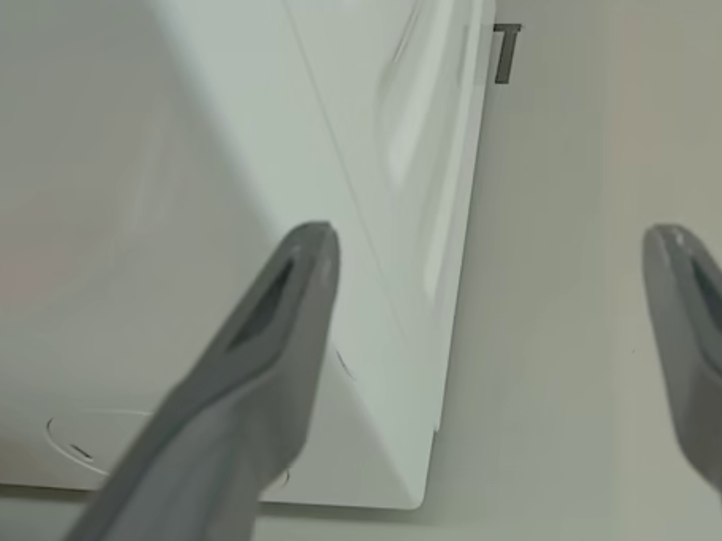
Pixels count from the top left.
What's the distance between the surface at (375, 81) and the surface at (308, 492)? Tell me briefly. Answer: roughly 200 millimetres
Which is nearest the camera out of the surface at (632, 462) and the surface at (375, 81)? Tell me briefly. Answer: The closer one is the surface at (375, 81).
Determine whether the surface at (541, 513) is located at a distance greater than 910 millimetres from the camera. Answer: nope
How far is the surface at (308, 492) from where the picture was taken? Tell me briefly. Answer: The surface at (308, 492) sits about 384 millimetres away.
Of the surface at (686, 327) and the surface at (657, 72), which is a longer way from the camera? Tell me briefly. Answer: The surface at (657, 72) lies farther out.
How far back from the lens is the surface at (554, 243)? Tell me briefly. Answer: 491 millimetres.
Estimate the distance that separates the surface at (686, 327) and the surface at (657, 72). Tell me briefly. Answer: 540 millimetres or so.
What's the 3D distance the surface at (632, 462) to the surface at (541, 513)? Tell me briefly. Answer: About 54 millimetres apart.
